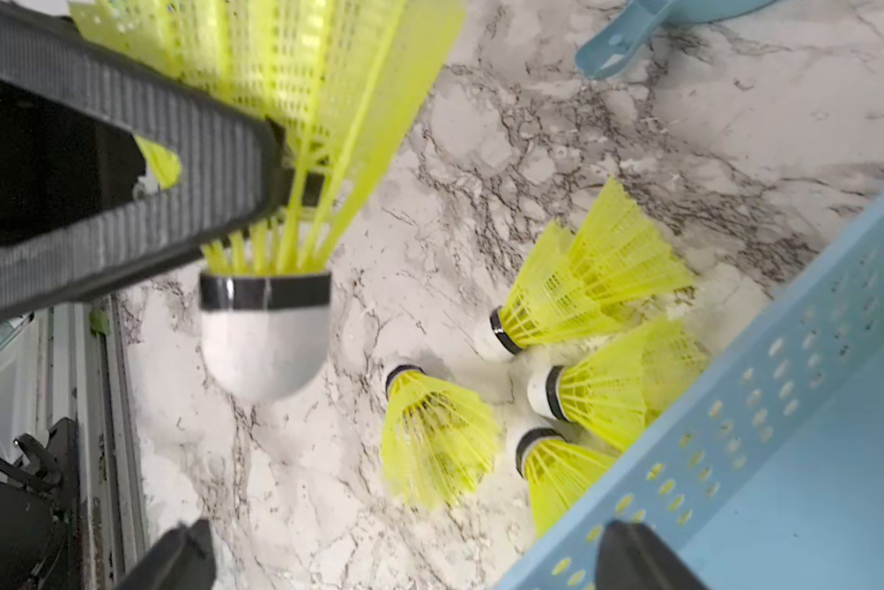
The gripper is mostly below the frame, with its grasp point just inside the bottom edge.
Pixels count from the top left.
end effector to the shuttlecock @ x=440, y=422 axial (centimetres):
16.4
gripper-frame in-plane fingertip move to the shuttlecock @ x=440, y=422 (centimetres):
right by 2.4, then down by 12.8
